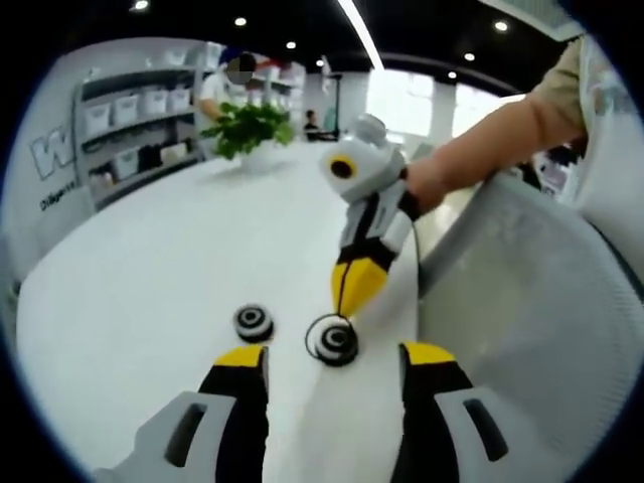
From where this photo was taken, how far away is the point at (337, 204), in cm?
50.6 cm, roughly.
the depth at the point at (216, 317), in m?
About 0.219 m from the camera.
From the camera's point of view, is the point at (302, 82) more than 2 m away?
Yes
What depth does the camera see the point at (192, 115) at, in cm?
The point at (192, 115) sits about 199.7 cm away.
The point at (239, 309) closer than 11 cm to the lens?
No
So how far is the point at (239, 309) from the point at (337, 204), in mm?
Straight line: 360 mm.
